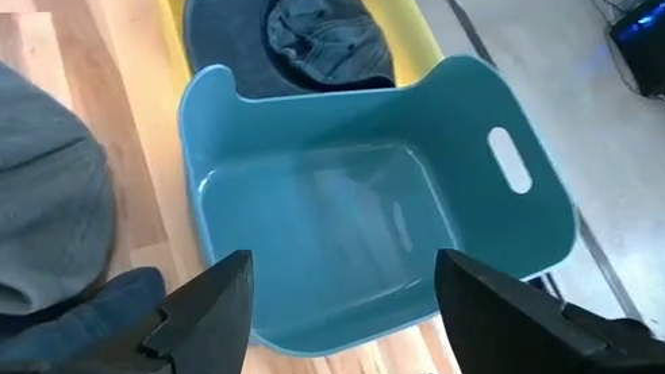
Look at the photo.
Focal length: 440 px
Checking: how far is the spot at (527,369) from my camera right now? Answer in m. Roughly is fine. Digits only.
0.07

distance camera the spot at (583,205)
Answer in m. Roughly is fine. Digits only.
1.86

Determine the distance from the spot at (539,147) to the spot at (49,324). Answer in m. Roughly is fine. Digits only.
0.36

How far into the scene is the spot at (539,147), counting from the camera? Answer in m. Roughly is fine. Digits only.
0.36

